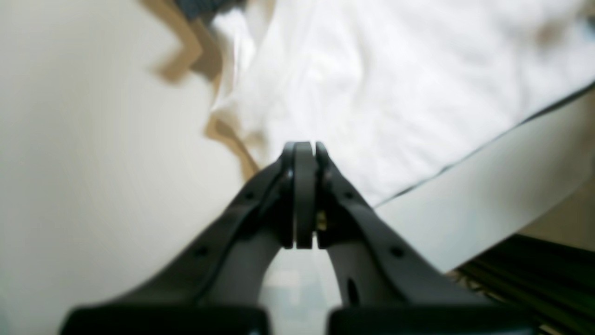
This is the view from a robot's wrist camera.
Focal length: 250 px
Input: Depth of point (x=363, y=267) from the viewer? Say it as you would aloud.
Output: seven centimetres
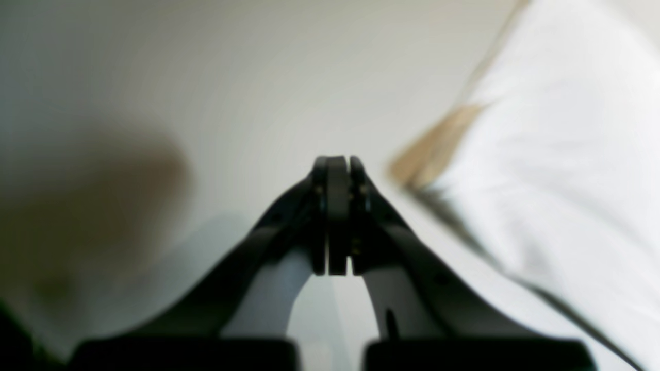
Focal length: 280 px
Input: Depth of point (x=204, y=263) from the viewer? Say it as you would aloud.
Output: twenty centimetres
